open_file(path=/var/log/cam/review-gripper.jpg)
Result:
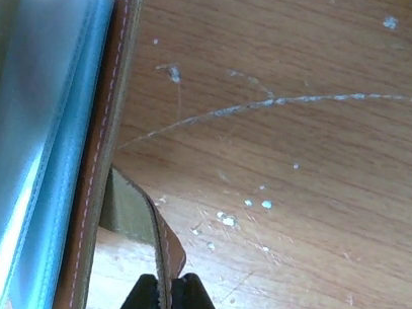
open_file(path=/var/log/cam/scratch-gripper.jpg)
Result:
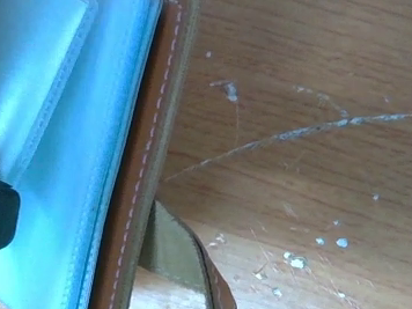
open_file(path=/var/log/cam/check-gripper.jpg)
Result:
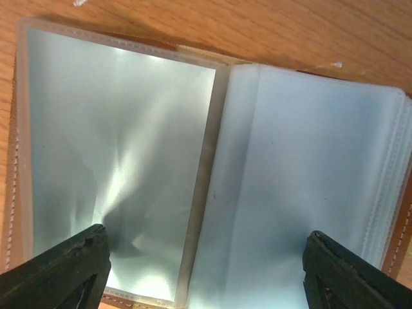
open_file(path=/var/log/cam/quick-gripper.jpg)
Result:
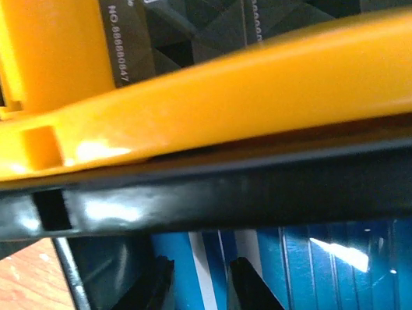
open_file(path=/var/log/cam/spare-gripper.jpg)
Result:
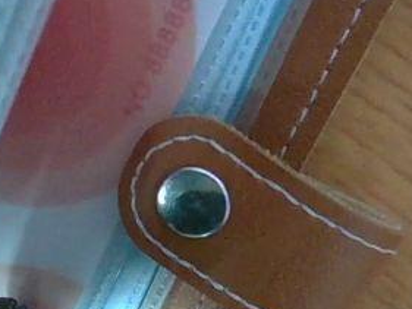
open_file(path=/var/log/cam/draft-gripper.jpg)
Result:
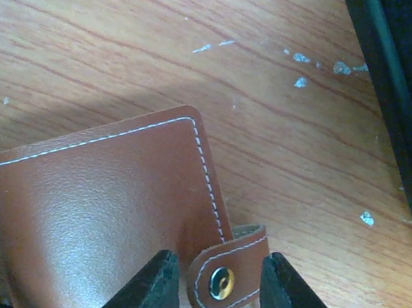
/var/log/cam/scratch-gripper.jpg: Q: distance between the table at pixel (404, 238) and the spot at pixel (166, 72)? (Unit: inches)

3.5 in

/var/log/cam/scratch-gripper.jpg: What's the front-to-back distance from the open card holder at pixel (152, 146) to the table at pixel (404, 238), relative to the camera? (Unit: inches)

1.6 in

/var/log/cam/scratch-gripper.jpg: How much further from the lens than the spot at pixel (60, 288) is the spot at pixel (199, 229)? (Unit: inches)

2.0 in

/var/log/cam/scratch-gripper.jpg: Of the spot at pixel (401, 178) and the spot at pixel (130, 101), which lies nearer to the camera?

The spot at pixel (130, 101)

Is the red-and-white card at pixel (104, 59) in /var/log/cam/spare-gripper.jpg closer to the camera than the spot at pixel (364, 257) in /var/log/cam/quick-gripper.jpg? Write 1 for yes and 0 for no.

1

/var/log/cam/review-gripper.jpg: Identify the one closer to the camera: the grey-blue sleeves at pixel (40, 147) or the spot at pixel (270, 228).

The grey-blue sleeves at pixel (40, 147)

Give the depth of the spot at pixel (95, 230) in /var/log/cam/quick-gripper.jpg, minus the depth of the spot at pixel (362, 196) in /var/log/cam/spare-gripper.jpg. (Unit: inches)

-1.8 in

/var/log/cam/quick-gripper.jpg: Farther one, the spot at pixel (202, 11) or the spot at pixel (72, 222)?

The spot at pixel (202, 11)

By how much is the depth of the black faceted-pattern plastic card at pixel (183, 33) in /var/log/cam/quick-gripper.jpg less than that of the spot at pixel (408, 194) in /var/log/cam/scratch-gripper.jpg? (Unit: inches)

1.3 in

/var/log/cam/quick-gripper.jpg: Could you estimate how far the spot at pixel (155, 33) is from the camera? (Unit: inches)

4.0 in

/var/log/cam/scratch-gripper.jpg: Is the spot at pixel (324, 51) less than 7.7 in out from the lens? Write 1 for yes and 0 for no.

1

